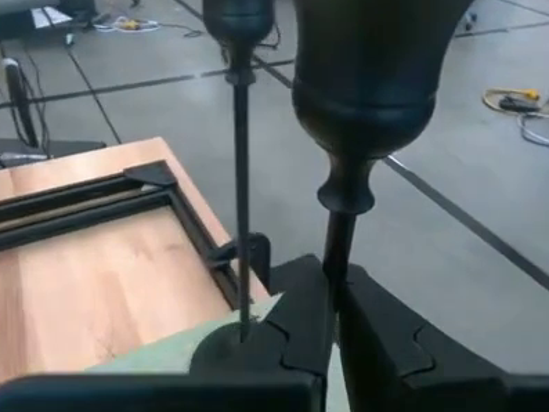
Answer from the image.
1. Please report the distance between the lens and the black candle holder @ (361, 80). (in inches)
Around 3.0in.
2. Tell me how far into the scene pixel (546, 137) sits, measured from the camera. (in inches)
The camera is 104.7in from pixel (546, 137).
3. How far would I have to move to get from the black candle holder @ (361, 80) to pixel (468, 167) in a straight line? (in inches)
~98.6in
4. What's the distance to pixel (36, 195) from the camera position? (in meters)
Maybe 0.586m.
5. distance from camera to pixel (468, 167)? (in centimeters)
236.1cm from the camera.
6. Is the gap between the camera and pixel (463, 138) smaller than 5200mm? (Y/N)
Y.
